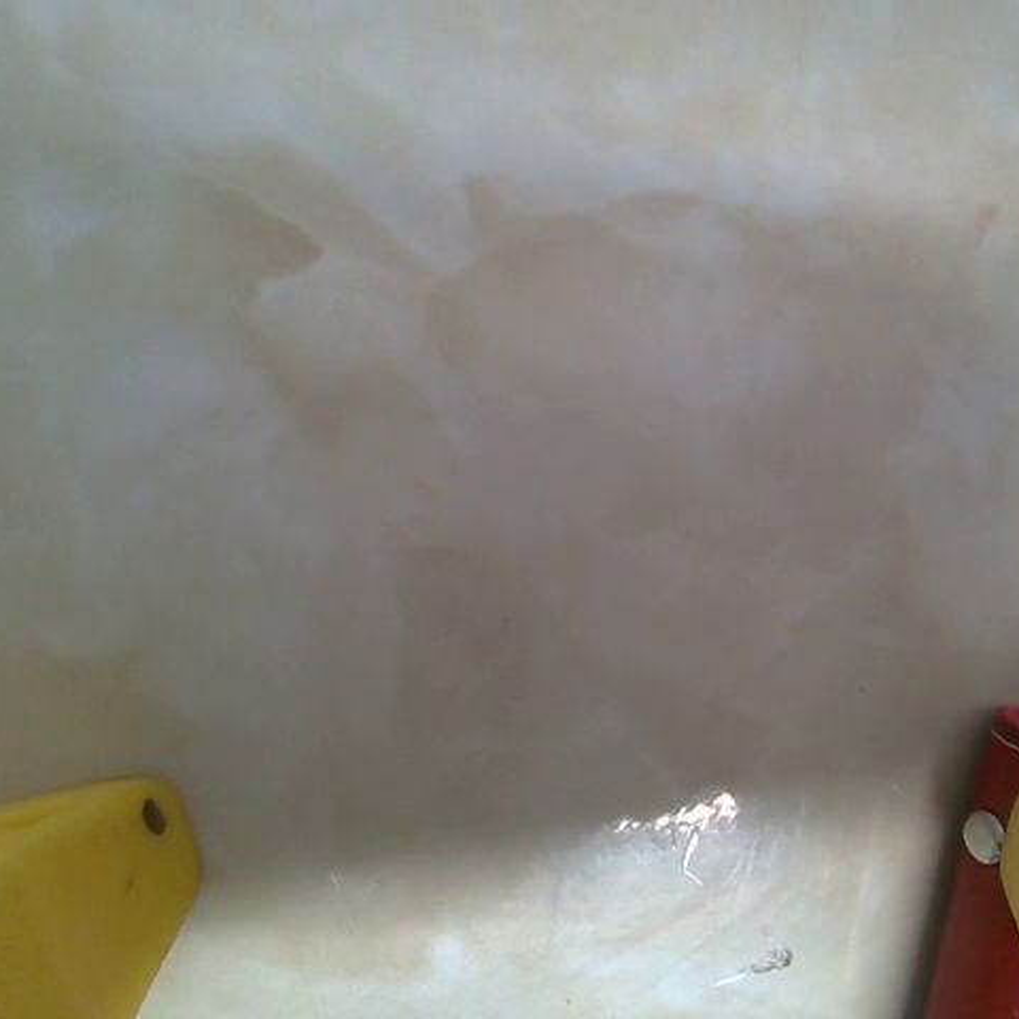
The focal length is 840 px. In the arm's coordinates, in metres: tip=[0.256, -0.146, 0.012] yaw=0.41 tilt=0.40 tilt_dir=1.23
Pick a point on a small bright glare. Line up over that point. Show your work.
Small bright glare: at (676, 818)
Going straight down, the gripper lands at: (574, 786)
Offset right in the image: about 0.014 m
Offset up in the image: about -0.006 m
Image right, in the arm's axes = (cos(yaw), sin(yaw)) = (cos(0.41), sin(0.41)) = (0.917, 0.399)
Image up, in the arm's axes = (-sin(yaw), cos(yaw)) = (-0.399, 0.917)
Move = offset right * image right + offset up * image up = 0.014 * (0.917, 0.399) + (-0.006) * (-0.399, 0.917) = (0.015, 0.000) m
Target = tip + move = (0.256, -0.146) + (0.015, 0.000) = (0.271, -0.146) m
Length of the move = sqrt(0.015^2 + 0.000^2) = 0.015 m
Lined up before the move (within 0.02 m)? 0.015 < 0.02, so yes
